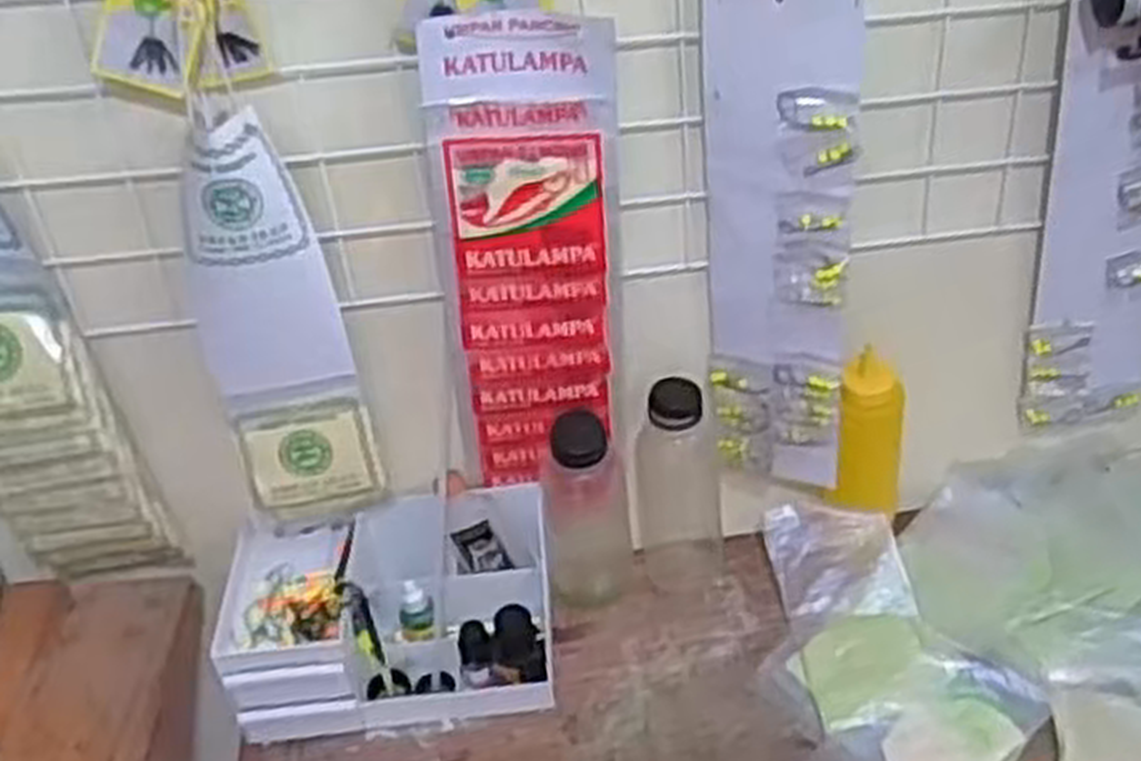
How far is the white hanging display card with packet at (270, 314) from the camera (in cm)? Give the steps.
Opposite edges: (199, 106), (318, 521)
Real size: about 28.9 cm
Apparent size = sqrt((318 - 199)^2 + (521 - 106)^2) = 432 px
Focal length: about 1240 px
Distance from the camera = focal length * real size / apparent size = 1240 * 28.9 / 432 = 83.0 cm
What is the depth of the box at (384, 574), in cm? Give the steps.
Opposite edges: (217, 614), (551, 612)
Real size: about 25.3 cm
Apparent size = sqrt((551 - 217)^2 + (614 - 612)^2) = 334 px
Distance from the camera = focal length * real size / apparent size = 1240 * 25.3 / 334 = 93.9 cm
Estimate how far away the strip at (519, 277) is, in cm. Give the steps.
Opposite edges: (510, 12), (537, 479)
Real size: about 31.6 cm
Apparent size = sqrt((537 - 510)^2 + (479 - 12)^2) = 468 px
Distance from the camera = focal length * real size / apparent size = 1240 * 31.6 / 468 = 83.7 cm
